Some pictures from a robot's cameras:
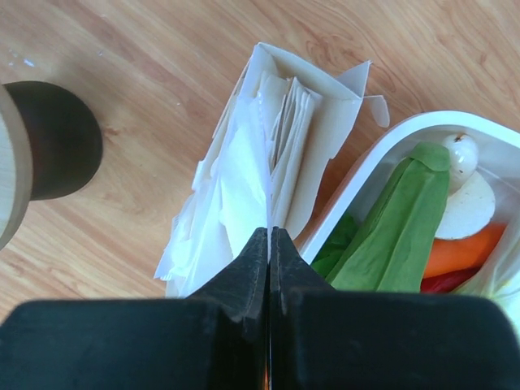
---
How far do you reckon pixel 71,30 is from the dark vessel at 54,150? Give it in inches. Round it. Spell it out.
Four inches
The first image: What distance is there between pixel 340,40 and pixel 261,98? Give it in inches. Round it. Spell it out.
Six inches
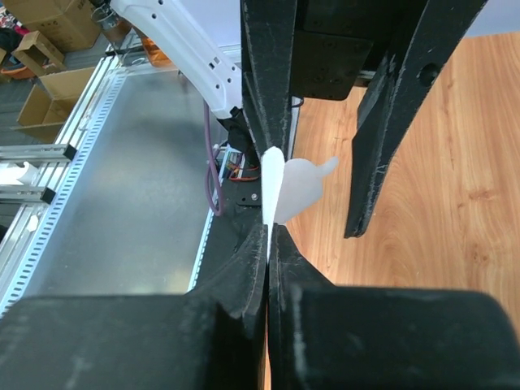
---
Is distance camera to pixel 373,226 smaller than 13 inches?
No
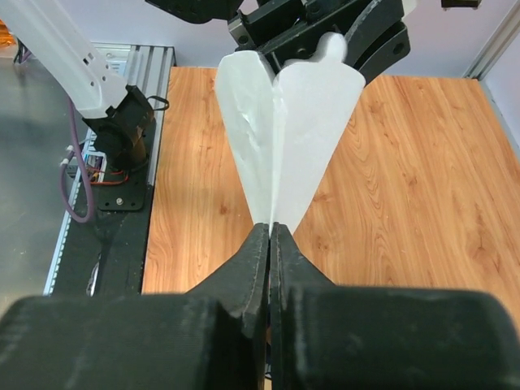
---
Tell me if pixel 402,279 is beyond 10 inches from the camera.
Yes
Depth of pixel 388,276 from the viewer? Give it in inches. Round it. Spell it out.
Twenty-one inches
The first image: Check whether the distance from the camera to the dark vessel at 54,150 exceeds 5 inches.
Yes
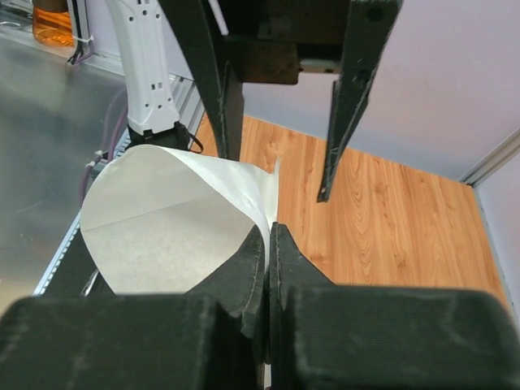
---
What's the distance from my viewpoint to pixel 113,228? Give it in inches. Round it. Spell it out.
Six inches
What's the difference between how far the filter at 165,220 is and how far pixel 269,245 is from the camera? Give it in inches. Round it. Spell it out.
One inch
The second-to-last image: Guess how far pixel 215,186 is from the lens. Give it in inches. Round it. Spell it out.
Twenty-four inches
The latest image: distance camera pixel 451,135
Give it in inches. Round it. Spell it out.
Thirty-three inches
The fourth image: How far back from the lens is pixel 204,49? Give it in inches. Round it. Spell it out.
Seven inches
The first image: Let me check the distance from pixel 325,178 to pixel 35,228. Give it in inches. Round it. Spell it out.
Ten inches
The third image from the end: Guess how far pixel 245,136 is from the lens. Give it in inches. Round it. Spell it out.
Twenty inches
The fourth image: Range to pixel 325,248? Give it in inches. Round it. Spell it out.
Twenty-six inches
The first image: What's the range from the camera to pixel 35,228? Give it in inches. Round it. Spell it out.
Twelve inches
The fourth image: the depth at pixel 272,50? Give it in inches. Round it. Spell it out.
Eight inches
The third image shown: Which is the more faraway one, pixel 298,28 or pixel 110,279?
Pixel 110,279
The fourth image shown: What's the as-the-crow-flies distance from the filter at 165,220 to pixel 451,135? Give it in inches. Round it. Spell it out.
Thirty-five inches
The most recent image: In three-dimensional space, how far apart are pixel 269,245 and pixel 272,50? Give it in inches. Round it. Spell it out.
Five inches
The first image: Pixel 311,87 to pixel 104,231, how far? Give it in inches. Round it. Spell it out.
Nine inches
